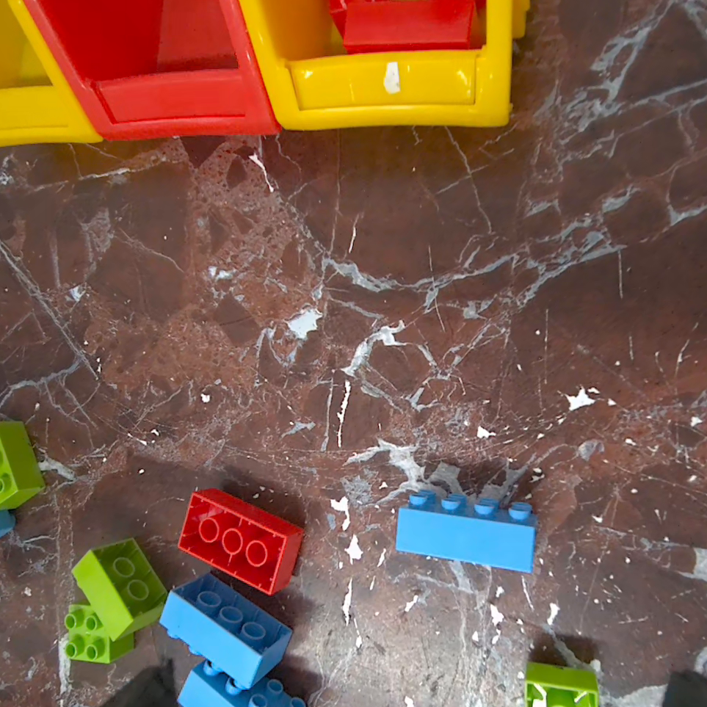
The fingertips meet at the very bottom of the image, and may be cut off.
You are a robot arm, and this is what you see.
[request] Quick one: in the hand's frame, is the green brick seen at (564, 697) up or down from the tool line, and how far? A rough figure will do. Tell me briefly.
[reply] About 126 millimeters down.
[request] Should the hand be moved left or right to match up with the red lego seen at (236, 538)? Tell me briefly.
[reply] Left.
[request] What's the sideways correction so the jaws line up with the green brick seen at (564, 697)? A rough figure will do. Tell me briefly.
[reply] From here, 73 millimeters right.
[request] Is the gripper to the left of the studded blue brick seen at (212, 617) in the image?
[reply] No
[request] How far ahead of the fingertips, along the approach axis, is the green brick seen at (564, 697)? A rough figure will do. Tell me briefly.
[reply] Around 86 millimeters forward.
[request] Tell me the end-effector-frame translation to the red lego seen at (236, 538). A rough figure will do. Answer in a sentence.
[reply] In the end effector's own frame, reaching the red lego seen at (236, 538) takes a move of 95 millimeters left, 99 millimeters down and 158 millimeters forward.
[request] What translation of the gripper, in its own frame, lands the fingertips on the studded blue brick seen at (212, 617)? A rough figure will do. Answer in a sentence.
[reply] You'd move 106 millimeters left, 130 millimeters down and 134 millimeters forward.
